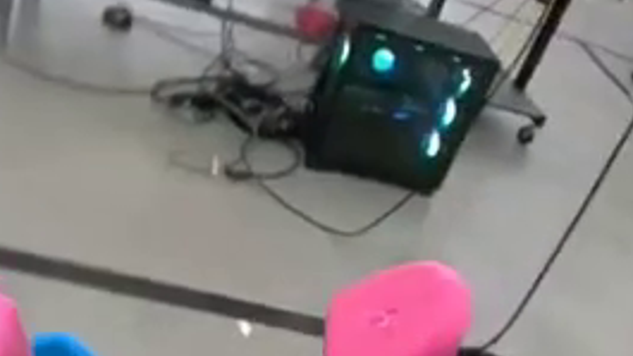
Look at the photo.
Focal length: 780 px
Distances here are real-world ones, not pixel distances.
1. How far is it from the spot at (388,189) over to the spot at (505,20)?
1.58 m
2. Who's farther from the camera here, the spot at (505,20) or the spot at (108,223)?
the spot at (505,20)
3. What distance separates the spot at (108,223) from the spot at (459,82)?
1.15 m
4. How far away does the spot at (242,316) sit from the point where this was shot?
1.70 m
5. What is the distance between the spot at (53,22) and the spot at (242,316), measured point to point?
1.43 m
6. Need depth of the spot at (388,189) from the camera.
2.44 m
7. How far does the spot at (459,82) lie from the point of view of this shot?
2.39 m
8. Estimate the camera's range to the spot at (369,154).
2.46 m
